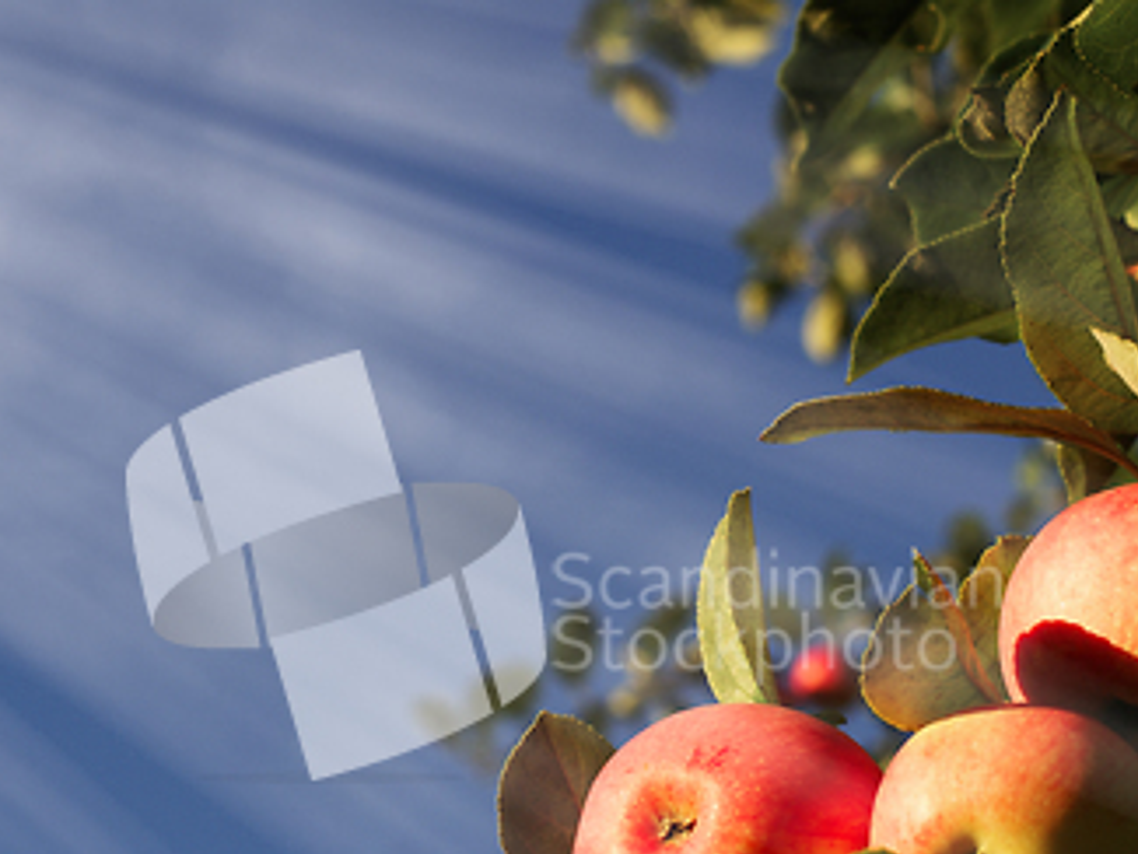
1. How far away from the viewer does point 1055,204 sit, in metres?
I'd estimate 0.383 metres.
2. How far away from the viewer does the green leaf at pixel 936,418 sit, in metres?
I'd estimate 0.404 metres.
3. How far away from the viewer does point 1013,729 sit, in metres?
I'd estimate 0.377 metres.
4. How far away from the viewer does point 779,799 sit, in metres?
I'd estimate 0.399 metres.
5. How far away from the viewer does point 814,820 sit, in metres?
I'd estimate 0.400 metres.
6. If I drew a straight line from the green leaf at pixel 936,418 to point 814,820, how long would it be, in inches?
Close to 3.7 inches.
